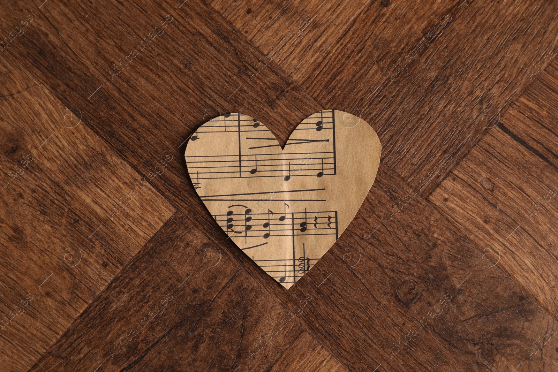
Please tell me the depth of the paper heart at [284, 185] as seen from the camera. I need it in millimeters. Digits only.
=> 162
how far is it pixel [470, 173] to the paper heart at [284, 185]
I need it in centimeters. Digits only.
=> 6.6
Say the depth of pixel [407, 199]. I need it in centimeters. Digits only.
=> 16.6
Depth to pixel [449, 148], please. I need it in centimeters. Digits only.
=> 16.8
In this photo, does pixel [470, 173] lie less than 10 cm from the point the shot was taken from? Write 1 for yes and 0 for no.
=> 0
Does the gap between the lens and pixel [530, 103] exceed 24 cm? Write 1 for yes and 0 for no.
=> 0
